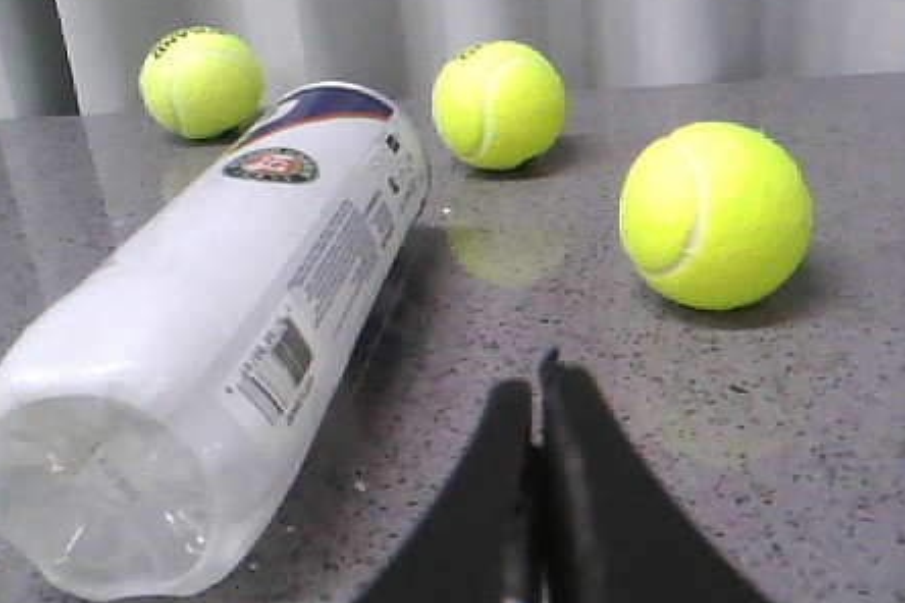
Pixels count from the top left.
the tennis ball at (x=716, y=206) is the destination; in depth from the camera, the yellow ball at (x=202, y=76) goes closer
Left/right direction to push the yellow ball at (x=202, y=76) to the tennis ball at (x=716, y=206): right.
Sliding the tennis ball at (x=716, y=206) over to the yellow ball at (x=202, y=76) would move it in the image in this vertical direction: up.
